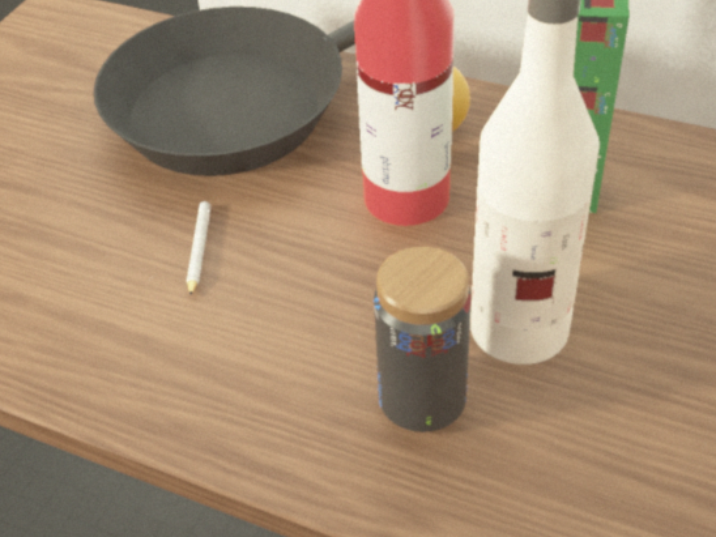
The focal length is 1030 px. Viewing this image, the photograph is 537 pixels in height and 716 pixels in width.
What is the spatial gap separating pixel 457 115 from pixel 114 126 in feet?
1.04

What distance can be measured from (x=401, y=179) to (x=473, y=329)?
0.473ft

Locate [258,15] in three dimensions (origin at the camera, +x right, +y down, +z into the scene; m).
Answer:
(-0.103, -0.262, 1.065)

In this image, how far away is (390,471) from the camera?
725 millimetres

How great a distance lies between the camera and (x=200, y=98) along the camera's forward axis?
1030 millimetres

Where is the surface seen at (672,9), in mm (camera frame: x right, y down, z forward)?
(381, -314, 1266)

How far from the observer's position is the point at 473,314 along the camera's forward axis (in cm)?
79.1

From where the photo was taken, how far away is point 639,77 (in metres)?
1.35

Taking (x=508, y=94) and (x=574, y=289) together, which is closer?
(x=508, y=94)

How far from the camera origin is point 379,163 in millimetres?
855

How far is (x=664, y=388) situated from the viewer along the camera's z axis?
76.4 centimetres

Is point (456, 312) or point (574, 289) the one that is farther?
point (574, 289)

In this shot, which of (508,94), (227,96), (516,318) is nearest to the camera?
(508,94)

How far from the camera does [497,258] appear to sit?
717 mm

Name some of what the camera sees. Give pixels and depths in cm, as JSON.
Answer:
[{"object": "jar", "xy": [422, 337], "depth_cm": 66.3}, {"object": "bottle", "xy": [535, 188], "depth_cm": 65.8}, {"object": "pan", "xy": [226, 85], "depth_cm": 104.3}, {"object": "pen", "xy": [197, 247], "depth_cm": 87.5}]

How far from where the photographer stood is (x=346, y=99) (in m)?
1.02

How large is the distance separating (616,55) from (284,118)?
0.35 m

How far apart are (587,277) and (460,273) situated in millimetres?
212
